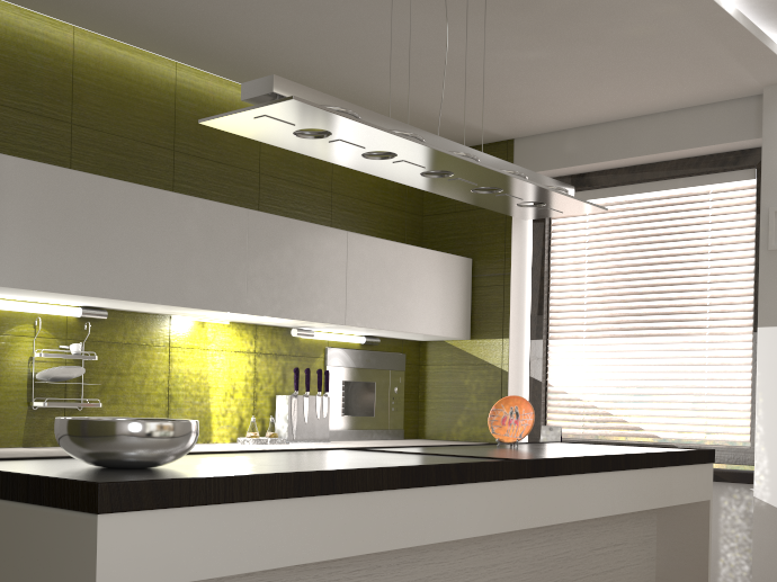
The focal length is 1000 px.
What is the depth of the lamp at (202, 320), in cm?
434.4
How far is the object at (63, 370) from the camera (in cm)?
371.3
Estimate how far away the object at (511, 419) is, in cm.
371.4
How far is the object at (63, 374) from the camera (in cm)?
371.2
